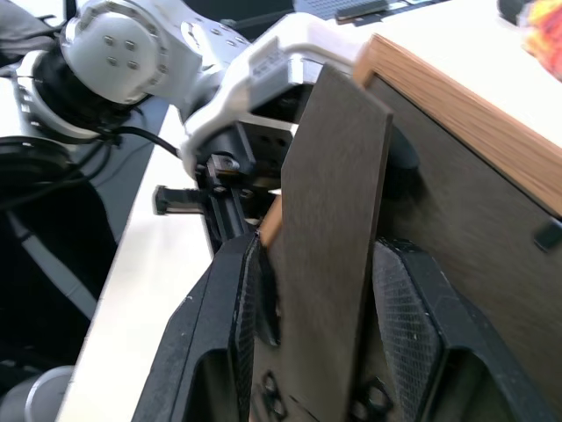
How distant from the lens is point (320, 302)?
0.111 metres

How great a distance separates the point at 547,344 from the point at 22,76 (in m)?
0.291

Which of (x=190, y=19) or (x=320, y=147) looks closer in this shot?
(x=320, y=147)

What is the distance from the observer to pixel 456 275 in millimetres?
87

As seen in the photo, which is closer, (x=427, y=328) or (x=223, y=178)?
(x=427, y=328)

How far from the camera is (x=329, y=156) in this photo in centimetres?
10.0

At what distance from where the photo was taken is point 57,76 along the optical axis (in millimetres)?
212

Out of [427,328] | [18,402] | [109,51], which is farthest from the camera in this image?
[18,402]

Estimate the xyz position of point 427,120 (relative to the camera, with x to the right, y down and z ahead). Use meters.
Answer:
(0.040, -0.024, 0.092)

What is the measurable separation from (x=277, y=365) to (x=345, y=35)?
134 millimetres

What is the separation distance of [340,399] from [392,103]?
3.62 inches

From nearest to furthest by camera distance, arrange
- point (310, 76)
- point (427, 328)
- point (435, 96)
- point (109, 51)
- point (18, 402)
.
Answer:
point (427, 328) → point (435, 96) → point (310, 76) → point (109, 51) → point (18, 402)

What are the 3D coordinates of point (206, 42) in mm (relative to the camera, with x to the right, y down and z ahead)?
(-39, -95, 194)

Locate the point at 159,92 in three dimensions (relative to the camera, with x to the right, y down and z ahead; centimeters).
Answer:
(-7.2, -7.3, 21.3)

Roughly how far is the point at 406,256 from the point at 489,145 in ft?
0.109

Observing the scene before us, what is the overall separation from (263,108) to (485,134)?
0.089 metres

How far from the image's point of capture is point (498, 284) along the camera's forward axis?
0.261ft

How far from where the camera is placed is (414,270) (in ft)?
0.238

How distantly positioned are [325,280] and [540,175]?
6.1cm

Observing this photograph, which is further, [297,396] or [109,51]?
[109,51]

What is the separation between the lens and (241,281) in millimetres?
71

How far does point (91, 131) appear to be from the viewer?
0.245m

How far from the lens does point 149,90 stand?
0.212 metres
